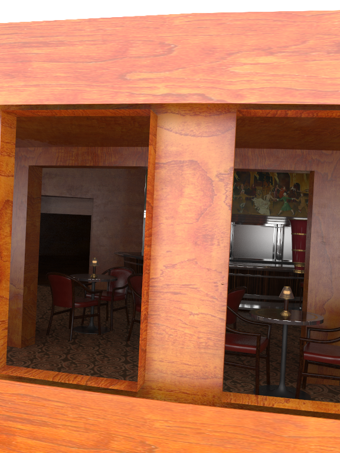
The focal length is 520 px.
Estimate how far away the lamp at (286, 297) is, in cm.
465.4
